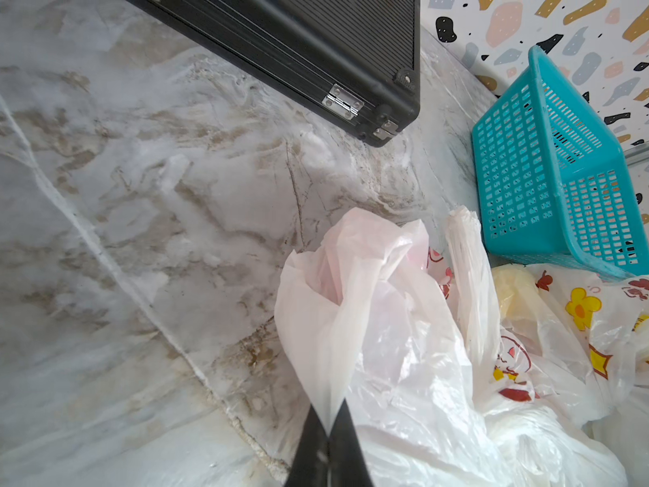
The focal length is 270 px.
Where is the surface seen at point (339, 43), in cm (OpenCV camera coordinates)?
(1.2, -14.2, 21.2)

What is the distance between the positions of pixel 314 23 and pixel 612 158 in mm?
591

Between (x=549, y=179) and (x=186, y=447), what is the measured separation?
385mm

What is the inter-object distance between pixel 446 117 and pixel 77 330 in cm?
44.5

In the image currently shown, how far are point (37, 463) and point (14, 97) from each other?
17.6 centimetres

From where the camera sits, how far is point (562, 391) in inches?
8.56

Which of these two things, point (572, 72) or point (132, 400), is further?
point (572, 72)

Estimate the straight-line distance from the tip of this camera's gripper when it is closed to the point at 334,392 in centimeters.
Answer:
1.4

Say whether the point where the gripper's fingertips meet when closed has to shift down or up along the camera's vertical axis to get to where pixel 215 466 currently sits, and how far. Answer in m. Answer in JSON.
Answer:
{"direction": "down", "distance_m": 0.072}

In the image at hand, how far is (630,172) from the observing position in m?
0.633

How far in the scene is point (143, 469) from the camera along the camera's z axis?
0.145m

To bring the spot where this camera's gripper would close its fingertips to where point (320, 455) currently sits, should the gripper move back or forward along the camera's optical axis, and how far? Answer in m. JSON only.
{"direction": "back", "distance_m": 0.027}

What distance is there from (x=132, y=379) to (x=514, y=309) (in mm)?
330

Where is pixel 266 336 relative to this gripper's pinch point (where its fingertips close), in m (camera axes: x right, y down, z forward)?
(-0.044, 0.009, 0.101)

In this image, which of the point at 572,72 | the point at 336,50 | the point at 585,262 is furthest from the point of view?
the point at 572,72

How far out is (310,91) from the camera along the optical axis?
24.1cm

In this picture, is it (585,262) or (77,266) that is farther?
(585,262)

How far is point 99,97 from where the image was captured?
175 millimetres

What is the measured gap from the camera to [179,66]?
0.206 m

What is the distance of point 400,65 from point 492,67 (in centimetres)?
36.3

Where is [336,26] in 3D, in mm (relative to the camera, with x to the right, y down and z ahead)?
(9, -154, 213)

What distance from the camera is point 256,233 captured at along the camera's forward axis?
208 mm

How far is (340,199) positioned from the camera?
0.842ft

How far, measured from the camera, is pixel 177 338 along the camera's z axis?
167 mm

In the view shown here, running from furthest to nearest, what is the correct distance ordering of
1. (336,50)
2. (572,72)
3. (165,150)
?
(572,72), (336,50), (165,150)

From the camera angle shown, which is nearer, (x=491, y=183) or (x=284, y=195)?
(x=284, y=195)

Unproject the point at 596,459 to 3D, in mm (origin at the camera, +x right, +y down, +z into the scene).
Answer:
(196, 145, 185)
